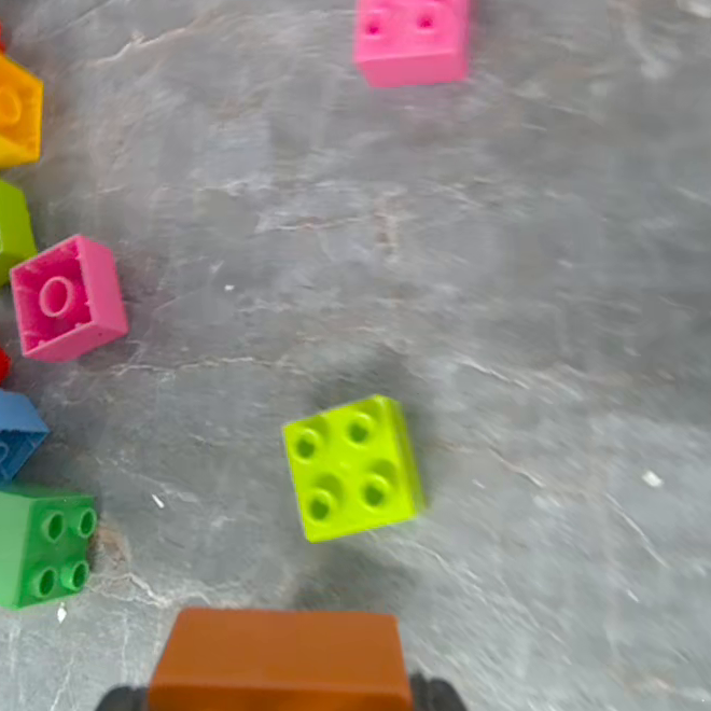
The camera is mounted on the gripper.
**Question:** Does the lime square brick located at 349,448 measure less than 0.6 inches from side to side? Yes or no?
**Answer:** no

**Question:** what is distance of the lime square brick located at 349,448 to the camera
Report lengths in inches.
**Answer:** Around 7.9 inches.

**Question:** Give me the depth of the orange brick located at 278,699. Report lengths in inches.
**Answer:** Its depth is about 3.4 inches.

